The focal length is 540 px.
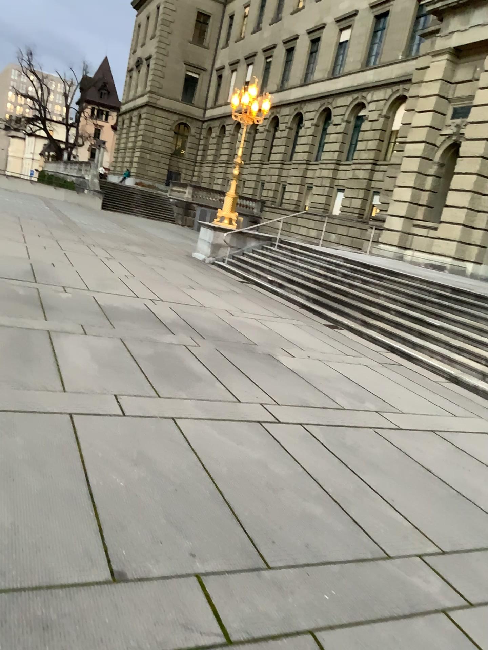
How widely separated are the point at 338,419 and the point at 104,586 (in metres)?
3.08

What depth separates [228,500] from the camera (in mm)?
3078

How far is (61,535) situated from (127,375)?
2.34 meters

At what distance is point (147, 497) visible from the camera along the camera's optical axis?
2.91m

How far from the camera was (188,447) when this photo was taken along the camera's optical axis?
3.66 metres

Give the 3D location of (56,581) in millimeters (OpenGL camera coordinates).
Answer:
(-754, -1063, -2174)

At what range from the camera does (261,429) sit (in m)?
4.29

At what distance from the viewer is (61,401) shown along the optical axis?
3.89m

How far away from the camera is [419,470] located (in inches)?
165

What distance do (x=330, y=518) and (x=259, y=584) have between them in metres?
0.84

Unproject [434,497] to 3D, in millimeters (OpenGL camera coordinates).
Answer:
(1338, -1257, -3771)

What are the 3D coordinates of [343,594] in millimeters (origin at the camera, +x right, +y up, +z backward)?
(463, -1280, -2498)

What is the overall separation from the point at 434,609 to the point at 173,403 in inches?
96.7

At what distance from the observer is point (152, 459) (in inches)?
132

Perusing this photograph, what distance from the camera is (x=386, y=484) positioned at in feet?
12.4

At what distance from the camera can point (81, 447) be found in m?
3.30

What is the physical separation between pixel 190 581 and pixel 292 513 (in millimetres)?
914
